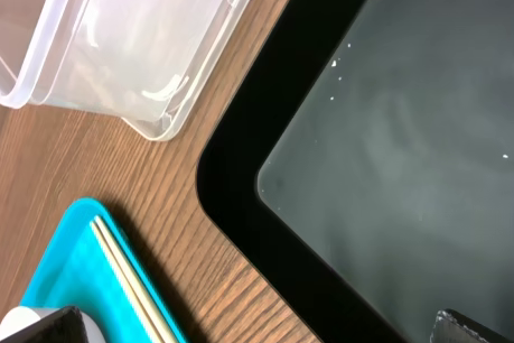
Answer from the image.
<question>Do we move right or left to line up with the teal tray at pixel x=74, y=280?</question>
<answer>left</answer>
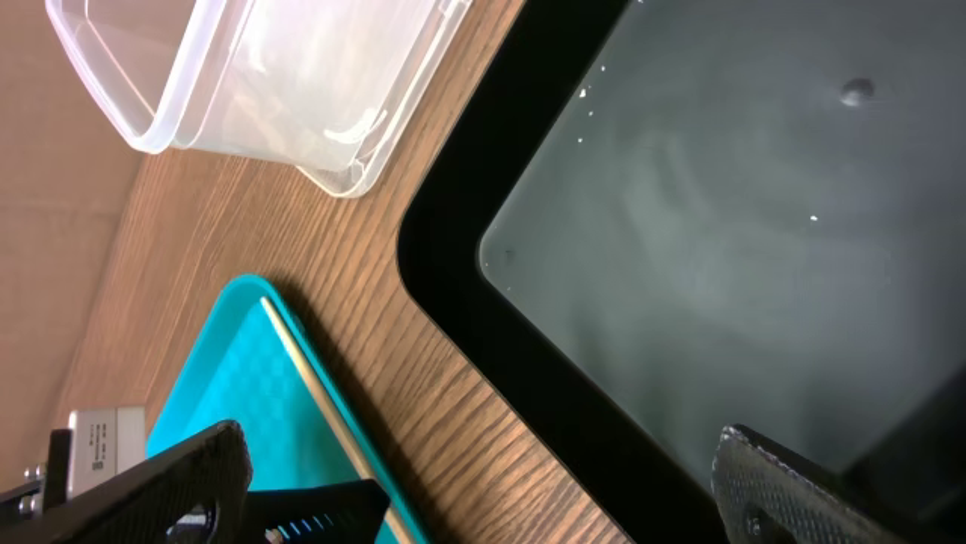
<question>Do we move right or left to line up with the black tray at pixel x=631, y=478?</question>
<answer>right</answer>
